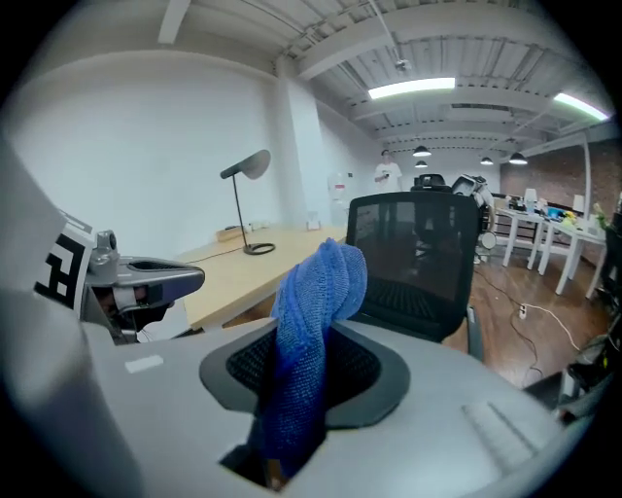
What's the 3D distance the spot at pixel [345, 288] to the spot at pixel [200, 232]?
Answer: 137.8 centimetres
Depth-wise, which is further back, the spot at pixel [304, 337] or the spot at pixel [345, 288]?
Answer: The spot at pixel [345, 288]
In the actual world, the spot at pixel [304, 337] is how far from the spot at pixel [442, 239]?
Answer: 53.9 centimetres
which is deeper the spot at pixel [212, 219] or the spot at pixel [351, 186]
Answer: The spot at pixel [351, 186]
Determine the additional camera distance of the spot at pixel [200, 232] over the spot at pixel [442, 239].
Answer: 70.5 centimetres
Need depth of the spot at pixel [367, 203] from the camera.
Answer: 57.8 centimetres
